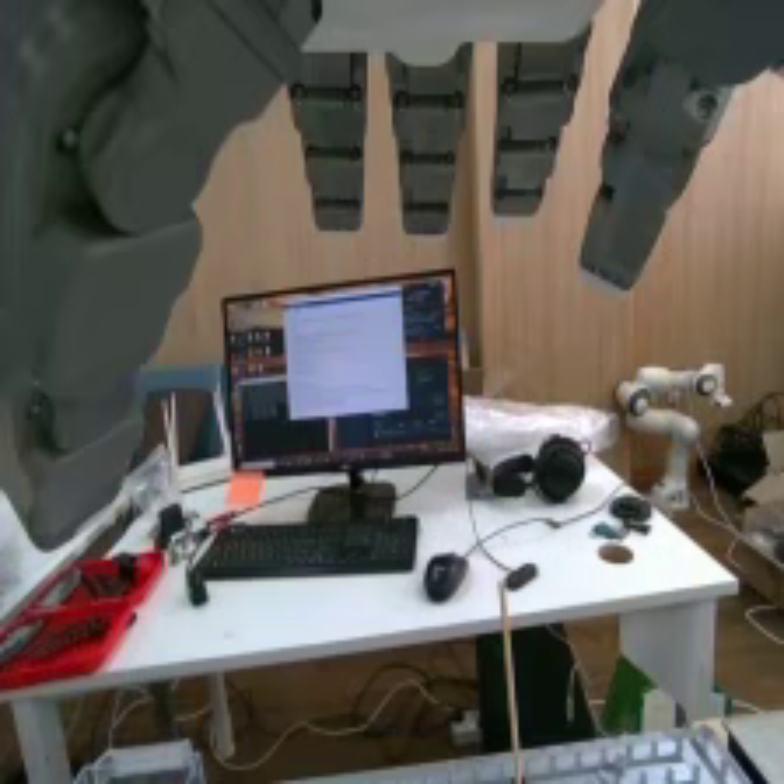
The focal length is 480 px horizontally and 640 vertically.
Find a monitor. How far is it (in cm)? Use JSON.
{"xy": [351, 379], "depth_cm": 105.4}
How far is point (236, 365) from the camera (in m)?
1.082
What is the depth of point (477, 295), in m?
2.534
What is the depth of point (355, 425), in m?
1.056
